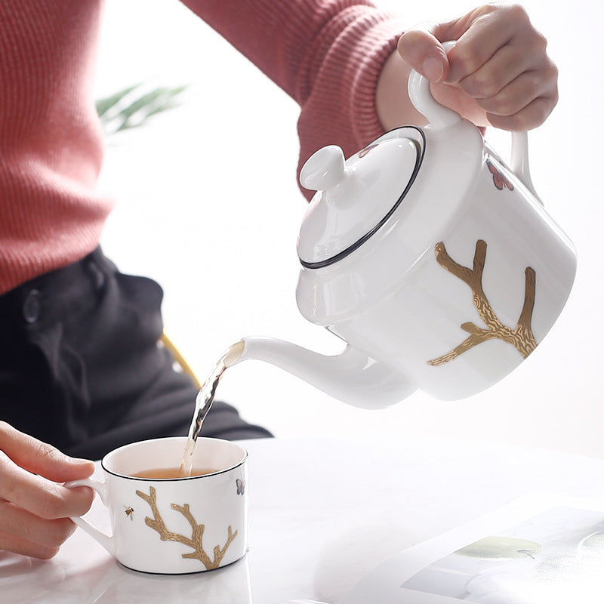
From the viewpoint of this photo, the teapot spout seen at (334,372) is 66.0 centimeters away.
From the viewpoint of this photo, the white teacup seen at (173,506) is 62.8 centimeters away.
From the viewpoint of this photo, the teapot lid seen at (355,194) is 63.4 centimeters away.
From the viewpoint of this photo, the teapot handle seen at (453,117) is 65.8 centimeters away.
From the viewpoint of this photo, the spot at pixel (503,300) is 63.6 centimeters away.
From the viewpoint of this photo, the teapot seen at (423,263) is 61.1 centimeters away.
